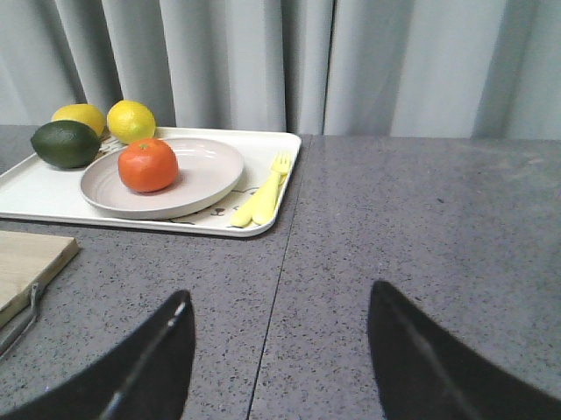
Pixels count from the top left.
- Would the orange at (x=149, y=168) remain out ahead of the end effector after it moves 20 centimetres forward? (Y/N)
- Y
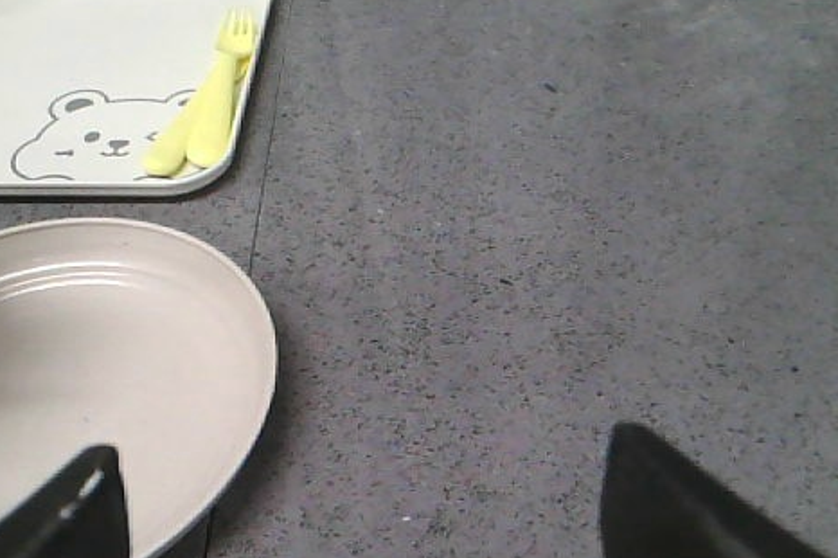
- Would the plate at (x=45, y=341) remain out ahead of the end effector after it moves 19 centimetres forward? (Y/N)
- Y
